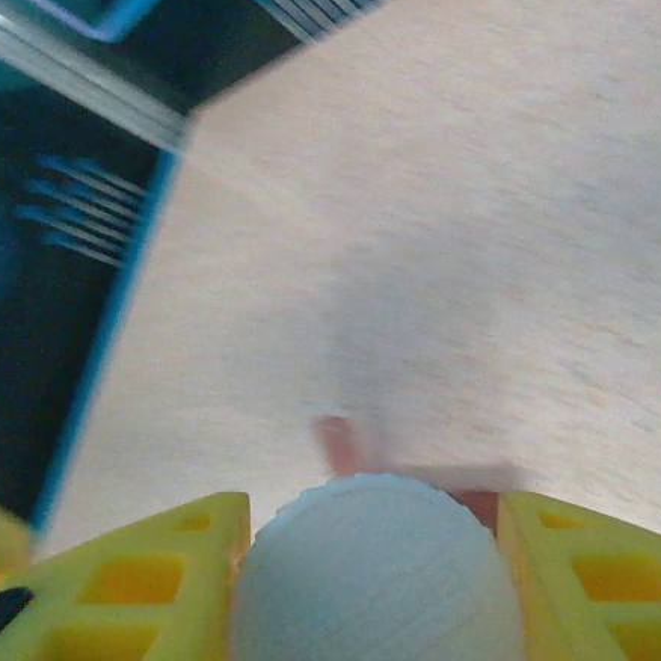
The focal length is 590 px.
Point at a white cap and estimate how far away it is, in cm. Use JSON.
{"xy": [378, 569], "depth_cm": 7.4}
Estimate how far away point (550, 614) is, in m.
0.058
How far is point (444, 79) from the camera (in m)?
0.447
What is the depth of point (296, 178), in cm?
55.3
